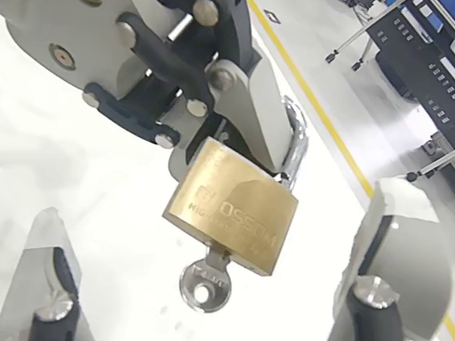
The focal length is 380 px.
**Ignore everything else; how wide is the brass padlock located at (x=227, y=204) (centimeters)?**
Probably around 4.3 cm.

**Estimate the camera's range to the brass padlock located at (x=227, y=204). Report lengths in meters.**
It's roughly 0.132 m from the lens.

